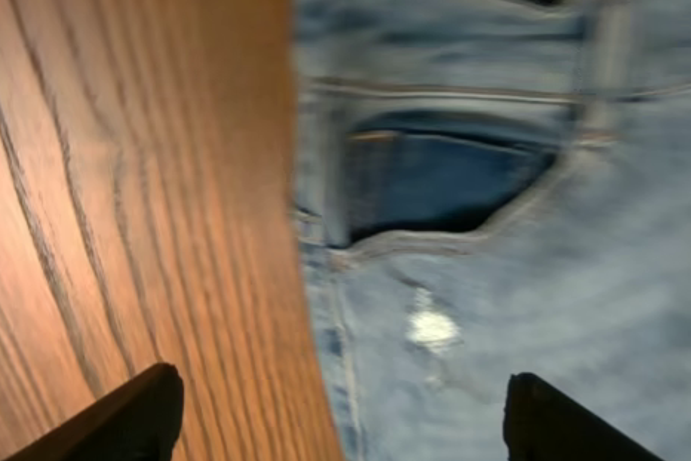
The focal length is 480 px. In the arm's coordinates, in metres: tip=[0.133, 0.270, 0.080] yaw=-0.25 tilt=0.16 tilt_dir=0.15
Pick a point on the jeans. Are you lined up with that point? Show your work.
Jeans: pixel (613, 294)
Where the gripper would land: (309, 216)
Offset right in the image: about 0.134 m
Offset up in the image: about -0.044 m
Image right, in the arm's axes = (cos(yaw), sin(yaw)) = (cos(-0.25), sin(-0.25)) = (0.969, -0.247)
Image up, in the arm's axes = (-sin(yaw), cos(yaw)) = (0.247, 0.969)
Move = offset right * image right + offset up * image up = 0.134 * (0.969, -0.247) + (-0.044) * (0.247, 0.969) = (0.119, -0.076) m
Target = tip + move = (0.133, 0.270) + (0.119, -0.076) = (0.252, 0.194) m
Distance to move = sqrt(0.119^2 + (-0.076)^2) = 0.141 m
Lined up (within 0.02 m)? 0.141 >= 0.02, so no
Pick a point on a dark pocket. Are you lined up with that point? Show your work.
Dark pocket: pixel (442, 183)
Where the gripper would land: (309, 216)
Offset right in the image: about 0.050 m
Offset up in the image: about 0.011 m
Image right, in the arm's axes = (cos(yaw), sin(yaw)) = (cos(-0.25), sin(-0.25)) = (0.969, -0.247)
Image up, in the arm's axes = (-sin(yaw), cos(yaw)) = (0.247, 0.969)
Move = offset right * image right + offset up * image up = 0.050 * (0.969, -0.247) + 0.011 * (0.247, 0.969) = (0.051, -0.002) m
Target = tip + move = (0.133, 0.270) + (0.051, -0.002) = (0.184, 0.268) m
Distance to move = sqrt(0.051^2 + (-0.002)^2) = 0.051 m
Lined up (within 0.02 m)? 0.051 >= 0.02, so no
